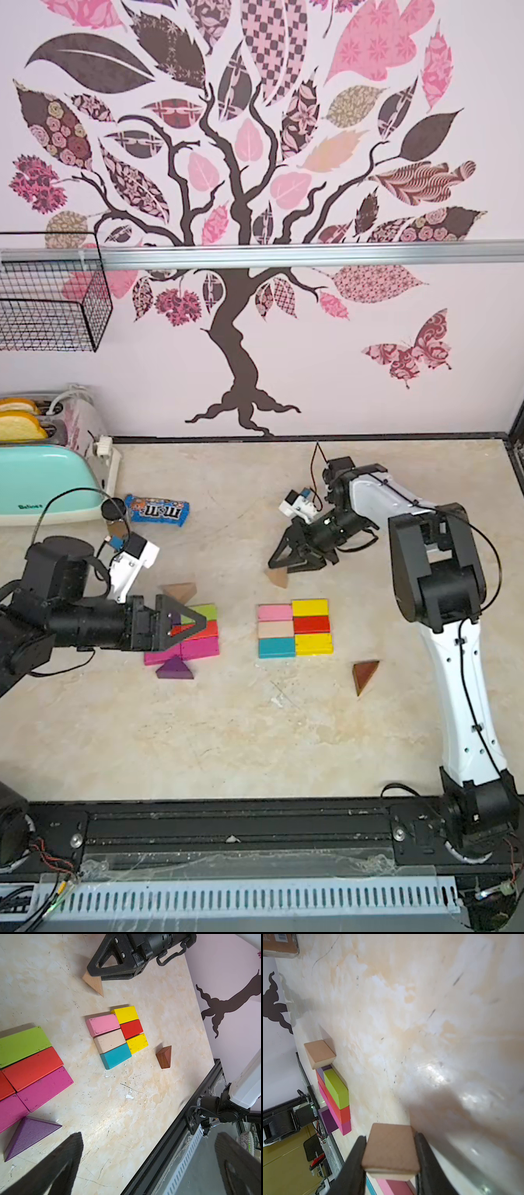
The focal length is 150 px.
Straight-line distance, gripper fingertips to the larger block group at (4, 1074)? Reply in plain English. Answer: It measures 184 mm.
